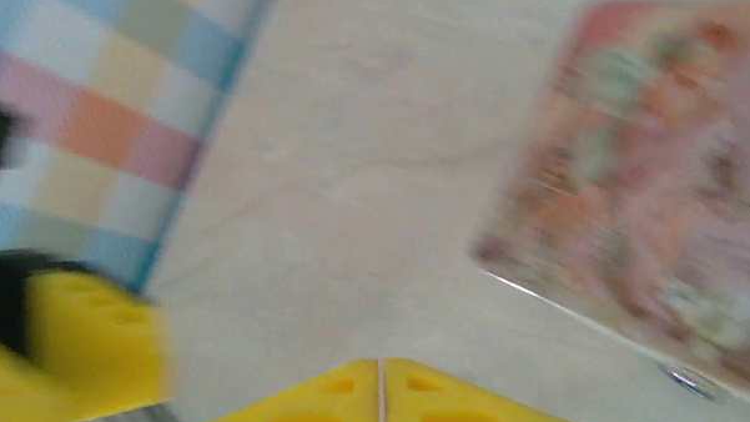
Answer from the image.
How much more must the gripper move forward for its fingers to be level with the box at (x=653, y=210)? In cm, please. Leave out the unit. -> 14.6
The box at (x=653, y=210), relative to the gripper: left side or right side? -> right
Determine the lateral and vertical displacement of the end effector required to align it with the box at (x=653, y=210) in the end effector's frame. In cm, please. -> 13.6 to the right, 3.8 down
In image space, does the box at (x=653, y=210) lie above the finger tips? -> yes
